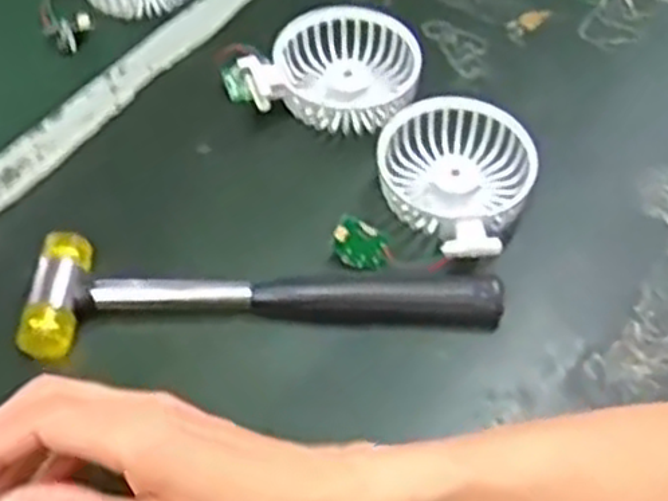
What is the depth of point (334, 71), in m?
0.560
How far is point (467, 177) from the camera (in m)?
0.511
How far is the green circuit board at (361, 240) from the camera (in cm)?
49.7
